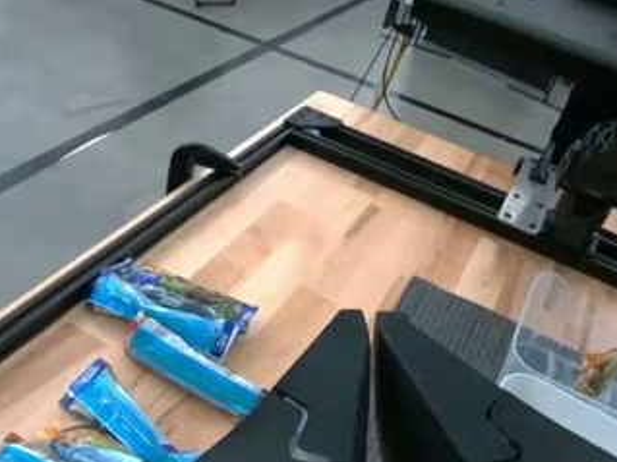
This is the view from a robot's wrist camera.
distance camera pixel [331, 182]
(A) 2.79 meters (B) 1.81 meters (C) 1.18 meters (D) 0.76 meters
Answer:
(D)
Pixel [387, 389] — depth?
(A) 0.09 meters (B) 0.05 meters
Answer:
(A)
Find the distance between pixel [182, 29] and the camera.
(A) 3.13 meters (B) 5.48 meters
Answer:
(A)
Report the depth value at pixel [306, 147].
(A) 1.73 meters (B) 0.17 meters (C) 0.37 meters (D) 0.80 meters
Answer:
(D)
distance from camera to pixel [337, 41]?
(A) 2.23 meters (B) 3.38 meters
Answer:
(B)
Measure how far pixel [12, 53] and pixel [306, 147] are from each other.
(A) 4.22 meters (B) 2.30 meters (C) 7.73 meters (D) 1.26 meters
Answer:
(B)
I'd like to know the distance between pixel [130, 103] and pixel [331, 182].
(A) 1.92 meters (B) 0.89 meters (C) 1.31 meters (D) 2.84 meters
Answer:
(A)
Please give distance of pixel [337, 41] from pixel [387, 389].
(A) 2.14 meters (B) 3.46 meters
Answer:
(B)
